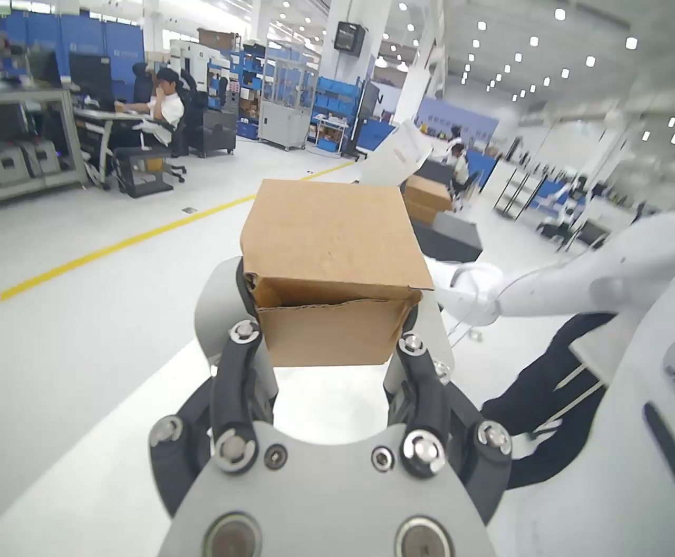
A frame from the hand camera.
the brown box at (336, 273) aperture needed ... 3 in.
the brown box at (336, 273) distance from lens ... 4 in.
